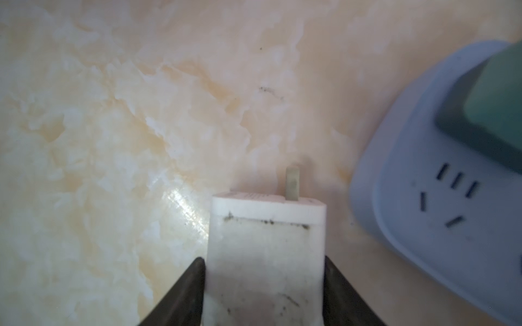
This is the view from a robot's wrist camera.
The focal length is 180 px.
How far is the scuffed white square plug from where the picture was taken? Roughly 77 millimeters
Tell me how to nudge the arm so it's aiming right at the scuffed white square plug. 2 millimeters to the right / 21 millimeters up
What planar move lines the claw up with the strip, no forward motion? 80 millimeters to the right / 42 millimeters up
